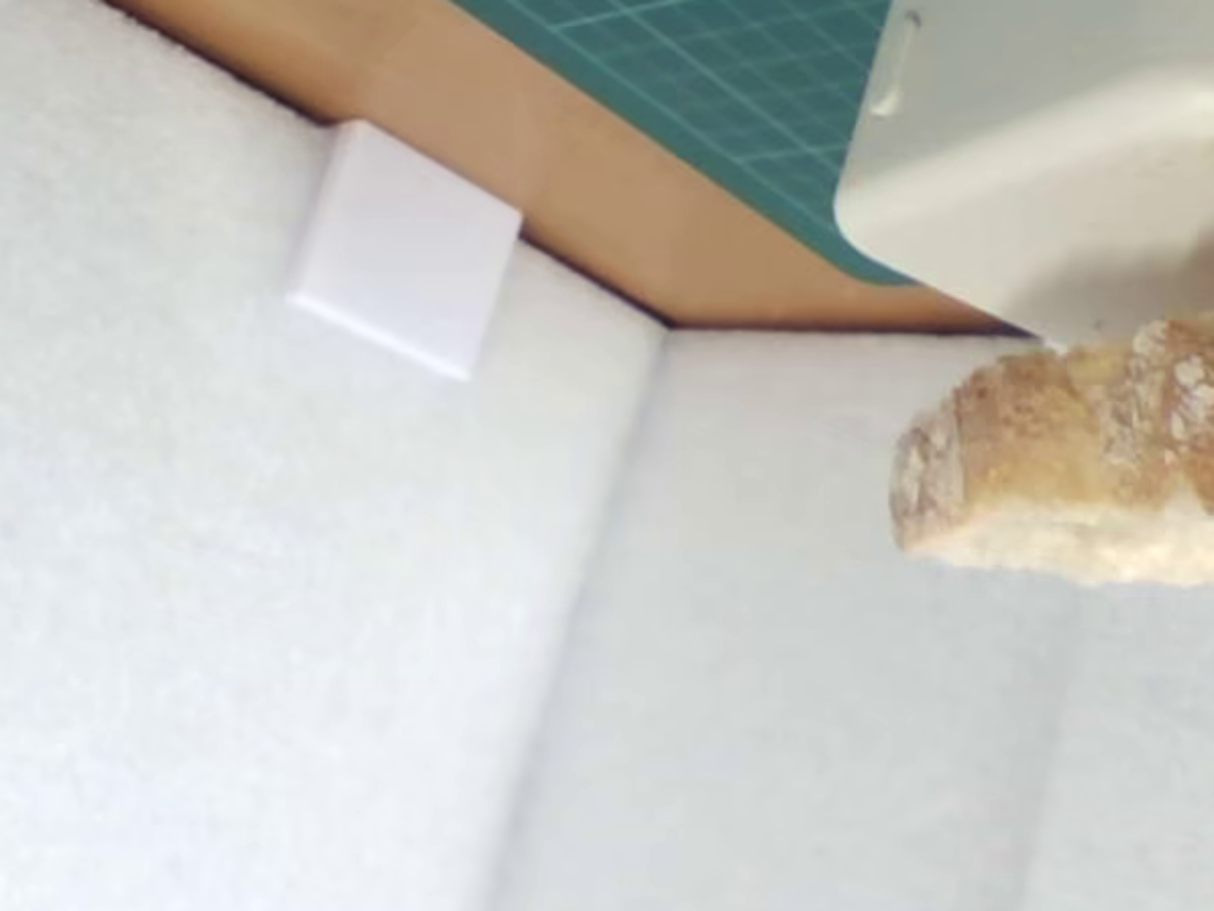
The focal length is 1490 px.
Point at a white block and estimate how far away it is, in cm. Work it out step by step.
Position in the image: (408, 233)
Endpoints: (314, 206), (497, 291)
Span in the image = sqrt((497 - 314)**2 + (291 - 206)**2) = 202 px
Real span ~ 7.7 cm
Depth = focal length * real span / span in the image = 1490 * 7.7 / 202 = 56.8 cm
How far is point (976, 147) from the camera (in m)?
0.262
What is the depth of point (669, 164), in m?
0.472
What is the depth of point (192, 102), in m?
0.495
